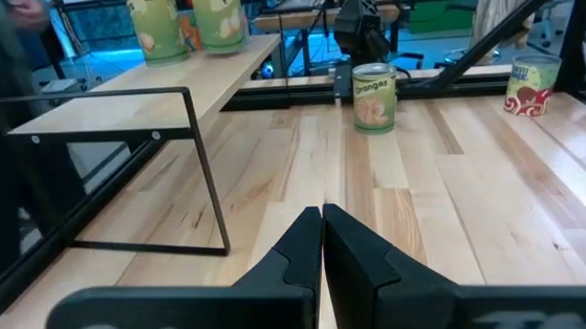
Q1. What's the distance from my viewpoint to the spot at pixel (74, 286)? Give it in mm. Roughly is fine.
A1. The camera is 341 mm from the spot at pixel (74, 286).

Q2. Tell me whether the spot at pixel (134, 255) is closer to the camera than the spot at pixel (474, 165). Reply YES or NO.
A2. YES

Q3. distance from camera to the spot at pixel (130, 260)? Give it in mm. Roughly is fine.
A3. 365 mm, roughly.

